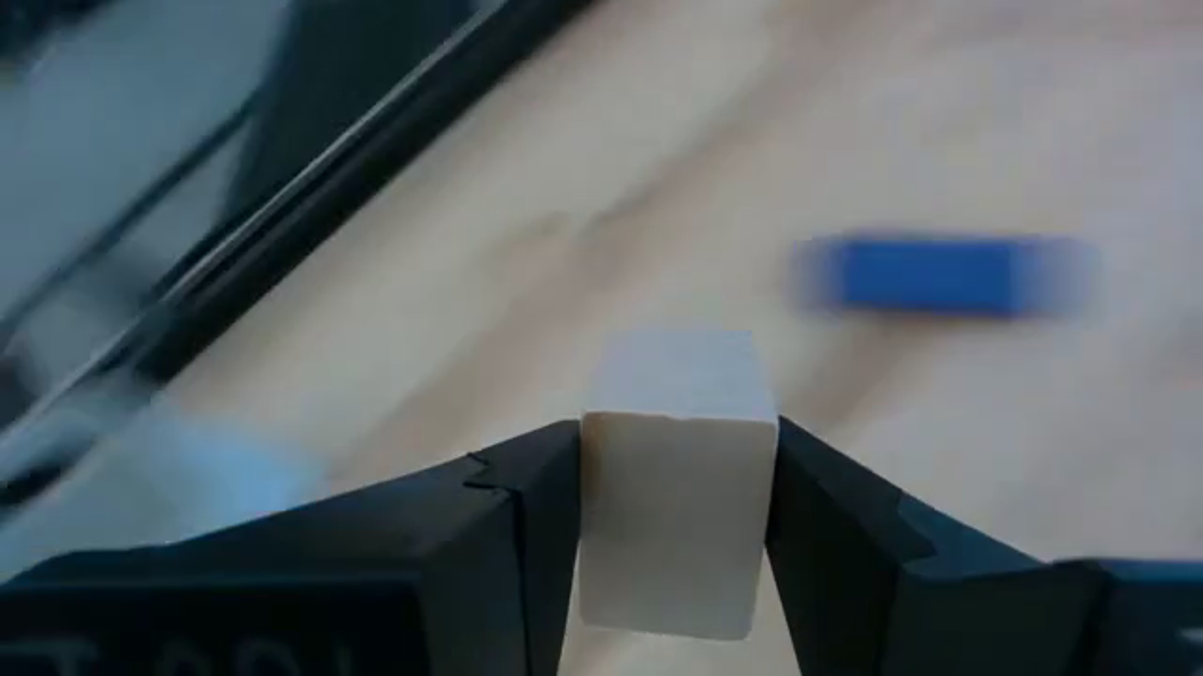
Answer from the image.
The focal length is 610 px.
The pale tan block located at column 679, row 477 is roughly 2.9 cm across.
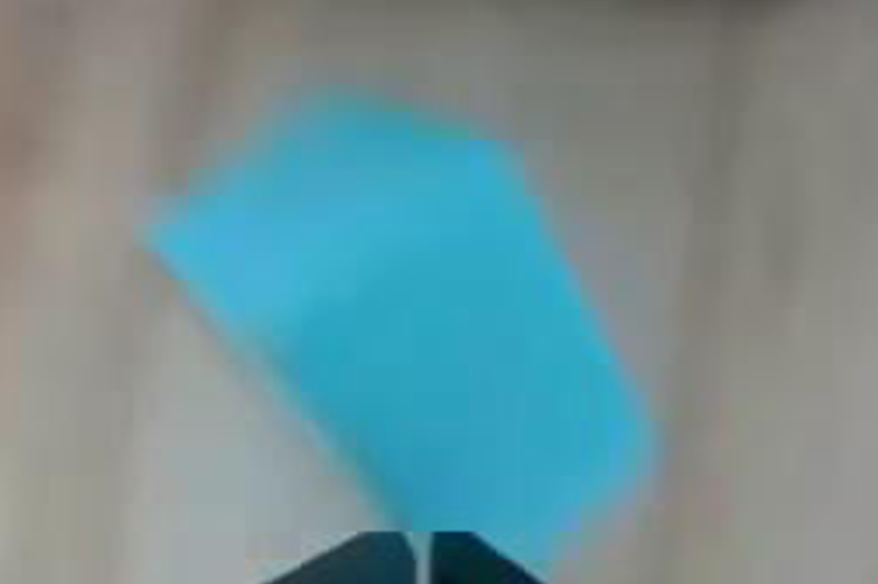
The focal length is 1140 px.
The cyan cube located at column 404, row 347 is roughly 3.5 cm across.
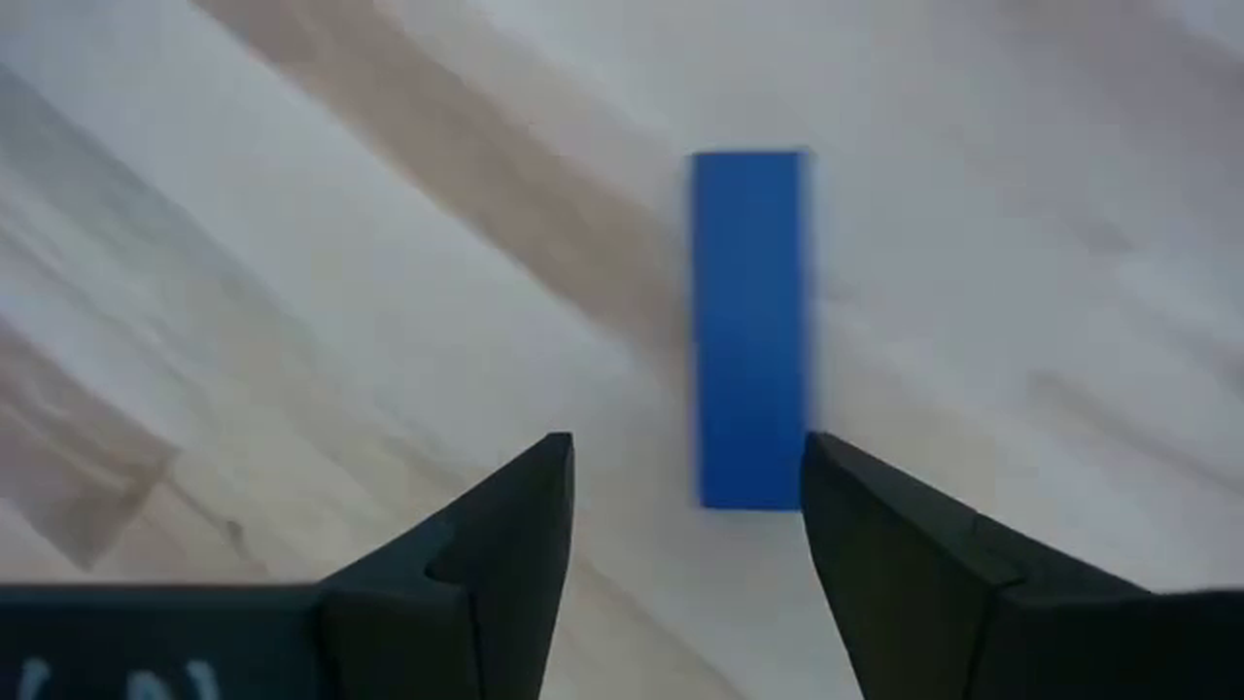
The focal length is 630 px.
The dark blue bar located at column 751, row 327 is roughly 2.3 cm across.
